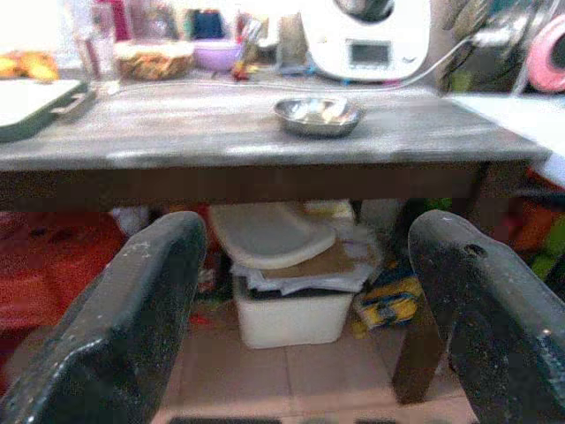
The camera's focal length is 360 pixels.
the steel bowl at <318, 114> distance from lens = 566 millimetres
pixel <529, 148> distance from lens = 485 millimetres
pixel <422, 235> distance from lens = 94 millimetres
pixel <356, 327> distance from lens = 1054 millimetres
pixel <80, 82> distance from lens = 639 millimetres
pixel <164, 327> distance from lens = 72 millimetres
